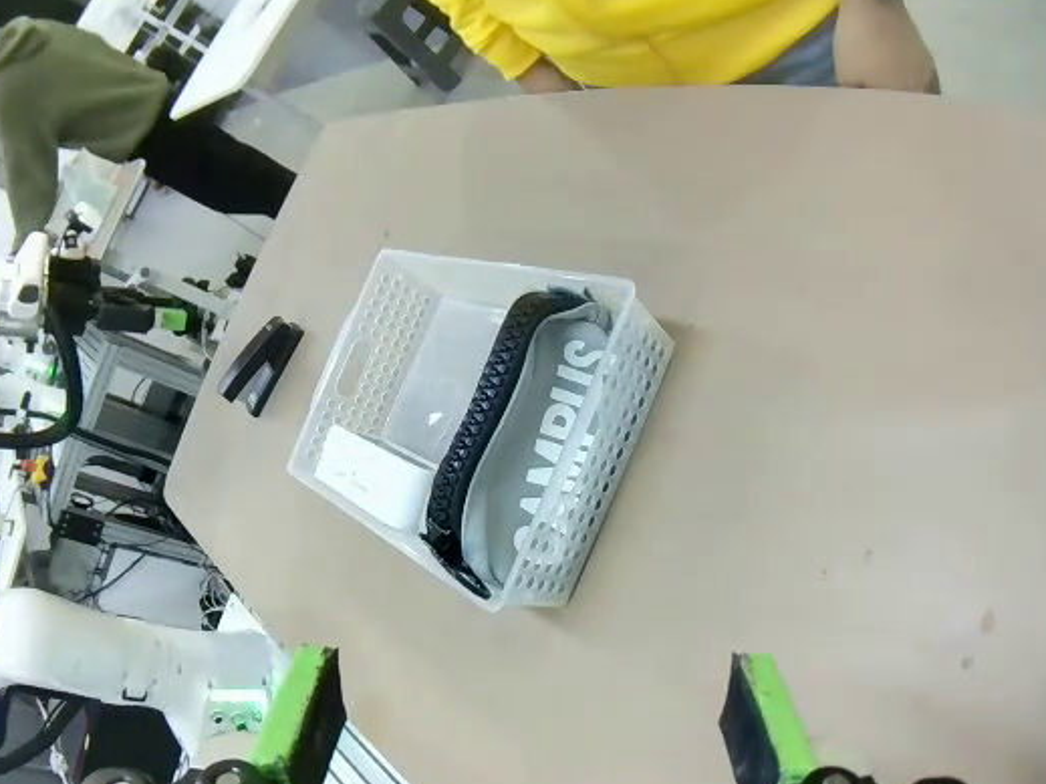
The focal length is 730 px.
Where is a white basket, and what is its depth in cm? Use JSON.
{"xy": [418, 335], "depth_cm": 65.4}
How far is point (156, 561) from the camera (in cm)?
231.6
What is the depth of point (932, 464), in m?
0.341
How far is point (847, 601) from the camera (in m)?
0.353
